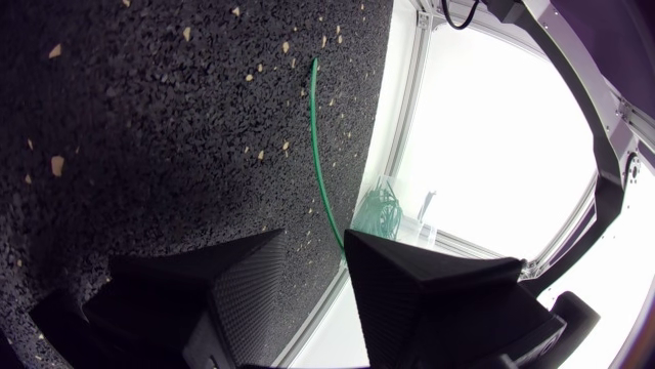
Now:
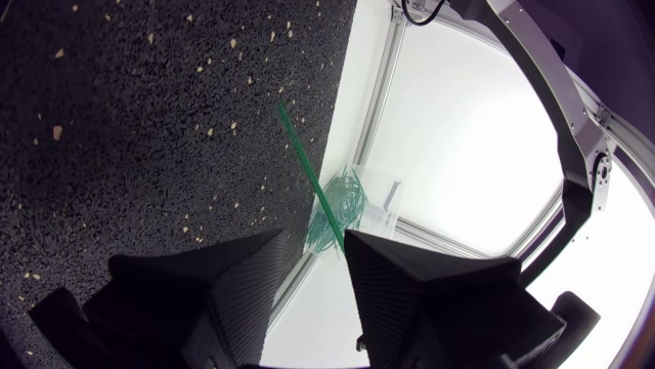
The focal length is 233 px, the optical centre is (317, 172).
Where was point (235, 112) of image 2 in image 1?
[288, 129]
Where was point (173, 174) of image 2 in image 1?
[218, 209]
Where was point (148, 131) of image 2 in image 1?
[187, 158]
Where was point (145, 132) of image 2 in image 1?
[183, 160]
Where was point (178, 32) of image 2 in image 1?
[223, 28]
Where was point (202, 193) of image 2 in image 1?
[250, 225]
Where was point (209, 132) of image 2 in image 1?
[259, 155]
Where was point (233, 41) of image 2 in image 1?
[286, 45]
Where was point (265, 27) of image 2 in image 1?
[317, 30]
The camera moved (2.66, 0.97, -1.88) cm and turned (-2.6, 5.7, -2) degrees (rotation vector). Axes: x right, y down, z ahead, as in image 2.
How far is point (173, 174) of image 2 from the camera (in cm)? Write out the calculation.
Match in image 1: (218, 209)
Lens distortion: too large to triangulate
Depth by eye ~ 11.7 cm
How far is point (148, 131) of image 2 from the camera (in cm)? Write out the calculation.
Match in image 1: (187, 158)
Lens distortion: too large to triangulate
Depth by eye ~ 9.1 cm
